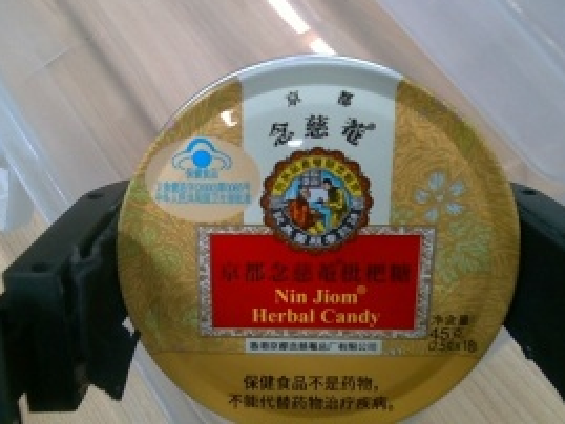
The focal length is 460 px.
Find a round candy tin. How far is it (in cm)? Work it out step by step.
Position in the image: (320, 227)
Edge pixels: (120, 239), (517, 239)
Size in the image = 517 − 120 = 397 px
True size ≈ 6.0 cm
Distance from the camera = focal length × true size / size in the image = 460 × 6.0 / 397 = 7.0 cm
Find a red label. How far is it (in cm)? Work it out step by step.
Position in the image: (282, 288)
Edge pixels: (210, 281), (416, 283)
Size in the image = √((416 − 210)² + (283 − 281)²) = 206 px
True size ≈ 3.0 cm
Distance from the camera = focal length × true size / size in the image = 460 × 3.0 / 206 = 6.7 cm
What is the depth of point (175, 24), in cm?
25.3
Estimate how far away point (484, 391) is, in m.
0.203
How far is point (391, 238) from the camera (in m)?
0.066
